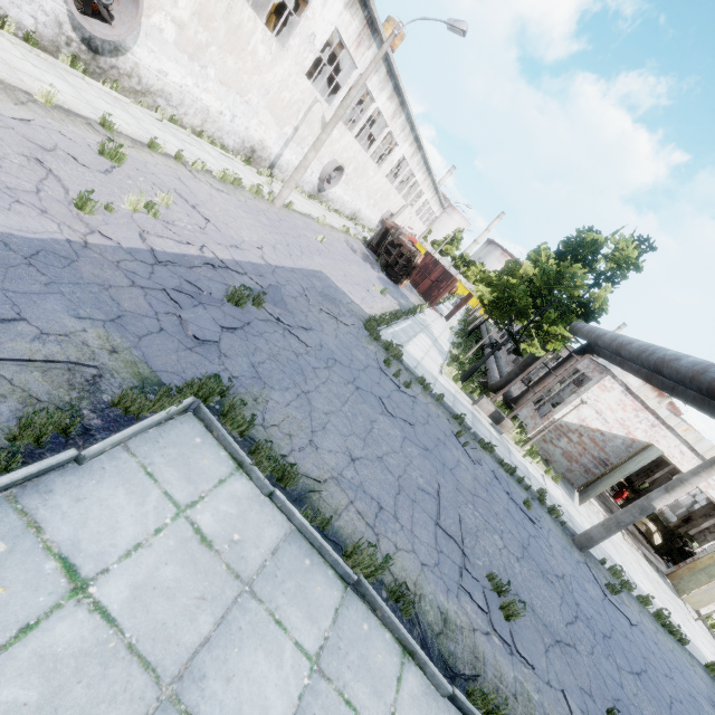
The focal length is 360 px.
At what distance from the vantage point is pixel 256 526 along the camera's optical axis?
4.17m

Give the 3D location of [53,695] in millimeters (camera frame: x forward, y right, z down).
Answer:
(2301, -1959, 2175)

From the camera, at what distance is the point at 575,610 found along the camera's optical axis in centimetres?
823

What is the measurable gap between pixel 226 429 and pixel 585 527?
1507 centimetres

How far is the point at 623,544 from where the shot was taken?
53.4 feet

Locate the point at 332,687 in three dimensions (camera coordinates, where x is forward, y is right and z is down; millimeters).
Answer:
(3477, -244, 3210)

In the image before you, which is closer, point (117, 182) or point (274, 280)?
point (117, 182)

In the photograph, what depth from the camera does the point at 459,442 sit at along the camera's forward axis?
10.5 meters

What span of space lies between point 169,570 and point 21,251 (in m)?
4.56

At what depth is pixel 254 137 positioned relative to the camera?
1939cm

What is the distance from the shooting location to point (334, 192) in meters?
30.4

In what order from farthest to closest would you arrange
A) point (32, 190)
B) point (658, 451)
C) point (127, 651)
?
1. point (658, 451)
2. point (32, 190)
3. point (127, 651)

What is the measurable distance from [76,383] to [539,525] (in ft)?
37.4

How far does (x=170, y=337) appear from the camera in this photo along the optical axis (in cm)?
550

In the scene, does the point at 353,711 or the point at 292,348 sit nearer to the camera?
the point at 353,711

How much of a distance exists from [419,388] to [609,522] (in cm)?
710

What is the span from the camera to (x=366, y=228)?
4266cm

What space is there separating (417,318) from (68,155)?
57.4 ft

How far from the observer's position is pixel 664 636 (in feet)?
36.3

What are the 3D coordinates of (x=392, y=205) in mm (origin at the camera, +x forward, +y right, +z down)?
(43219, 4254, -18435)

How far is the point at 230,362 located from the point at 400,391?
5864mm

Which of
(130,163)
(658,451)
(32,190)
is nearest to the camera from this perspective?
(32,190)

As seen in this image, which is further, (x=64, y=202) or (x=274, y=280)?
(x=274, y=280)
